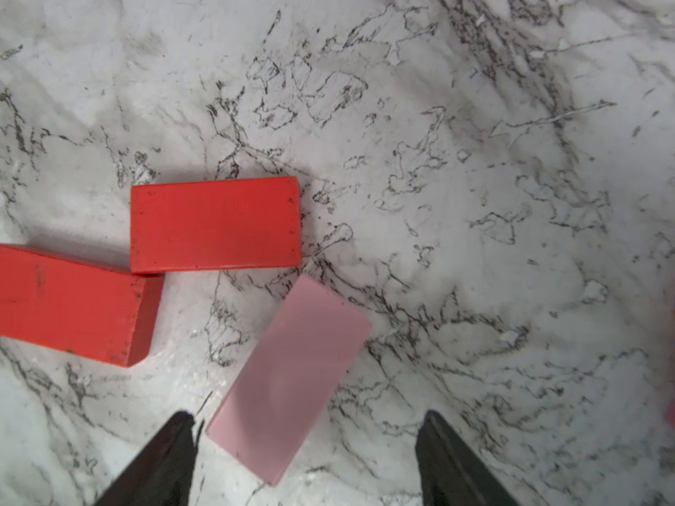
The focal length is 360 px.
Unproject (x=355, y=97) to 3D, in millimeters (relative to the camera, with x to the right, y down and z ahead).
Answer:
(6, -57, 139)

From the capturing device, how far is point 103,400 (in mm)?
134

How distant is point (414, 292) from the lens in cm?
13.7

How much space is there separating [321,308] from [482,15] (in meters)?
0.123

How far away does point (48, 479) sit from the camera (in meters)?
0.132

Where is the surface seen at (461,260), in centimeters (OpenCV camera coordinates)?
(4.5, 0.2, 13.8)

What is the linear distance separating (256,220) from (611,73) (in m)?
0.143

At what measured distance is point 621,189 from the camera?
13.9 centimetres

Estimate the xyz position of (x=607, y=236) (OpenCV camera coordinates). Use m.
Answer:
(0.098, -0.006, 0.139)

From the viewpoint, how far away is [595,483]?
135 millimetres

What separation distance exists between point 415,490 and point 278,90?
0.487ft

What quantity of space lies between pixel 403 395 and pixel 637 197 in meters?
0.109

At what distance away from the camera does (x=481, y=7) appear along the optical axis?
0.464ft

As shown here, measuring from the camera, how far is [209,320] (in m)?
0.136

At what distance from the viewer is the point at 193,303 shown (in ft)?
0.446

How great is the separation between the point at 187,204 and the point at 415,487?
0.407 ft

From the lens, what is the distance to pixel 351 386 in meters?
0.136

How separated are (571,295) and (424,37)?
106 millimetres
